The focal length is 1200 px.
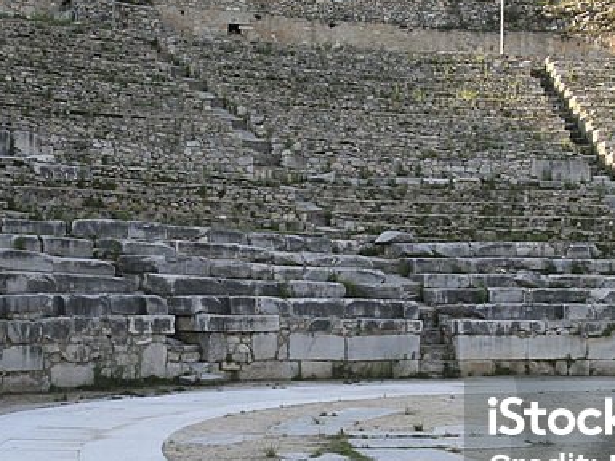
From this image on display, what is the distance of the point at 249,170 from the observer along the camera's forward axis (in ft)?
64.3

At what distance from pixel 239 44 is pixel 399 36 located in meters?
5.72

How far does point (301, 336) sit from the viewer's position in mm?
14543

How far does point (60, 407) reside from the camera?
34.6 ft

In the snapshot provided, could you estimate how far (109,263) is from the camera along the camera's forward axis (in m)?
14.2

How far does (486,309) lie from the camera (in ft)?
52.4

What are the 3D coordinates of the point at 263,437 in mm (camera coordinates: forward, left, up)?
(8754, 322, -1515)

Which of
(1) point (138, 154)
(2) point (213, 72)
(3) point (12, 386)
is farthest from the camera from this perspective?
(2) point (213, 72)

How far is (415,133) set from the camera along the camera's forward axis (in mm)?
22336

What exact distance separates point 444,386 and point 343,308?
6.52 ft

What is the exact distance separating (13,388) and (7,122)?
25.9 feet

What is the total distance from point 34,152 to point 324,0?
45.6 ft

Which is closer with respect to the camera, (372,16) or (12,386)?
(12,386)

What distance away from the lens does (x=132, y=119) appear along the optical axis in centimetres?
2021

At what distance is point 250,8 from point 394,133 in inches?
343

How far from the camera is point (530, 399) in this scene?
12039mm

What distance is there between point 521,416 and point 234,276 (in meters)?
5.37

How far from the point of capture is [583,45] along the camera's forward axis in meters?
31.3

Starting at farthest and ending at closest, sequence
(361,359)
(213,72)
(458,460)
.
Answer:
1. (213,72)
2. (361,359)
3. (458,460)

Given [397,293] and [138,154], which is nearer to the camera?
[397,293]

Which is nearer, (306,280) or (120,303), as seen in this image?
(120,303)

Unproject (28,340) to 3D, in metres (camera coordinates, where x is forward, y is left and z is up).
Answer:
(11.63, 2.71, -1.06)

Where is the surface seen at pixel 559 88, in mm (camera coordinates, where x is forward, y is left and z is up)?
(25547, -5335, 2995)
